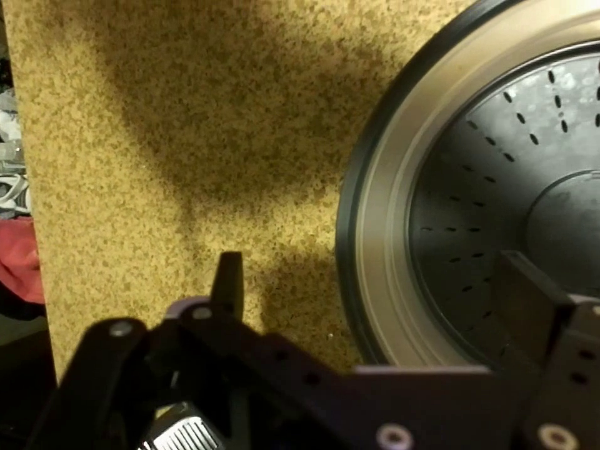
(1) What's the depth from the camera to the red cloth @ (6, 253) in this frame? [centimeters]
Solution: approx. 68.5 cm
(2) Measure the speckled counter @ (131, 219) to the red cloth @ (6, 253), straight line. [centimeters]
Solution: approx. 38.8 cm
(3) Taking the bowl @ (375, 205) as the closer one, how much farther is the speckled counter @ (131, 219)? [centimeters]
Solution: approx. 17.5 cm
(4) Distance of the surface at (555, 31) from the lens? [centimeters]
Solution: approx. 24.9 cm
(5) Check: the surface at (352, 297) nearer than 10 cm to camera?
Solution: no
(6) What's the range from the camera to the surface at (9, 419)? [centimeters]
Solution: approx. 71.8 cm
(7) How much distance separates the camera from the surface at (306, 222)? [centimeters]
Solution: approx. 35.7 cm
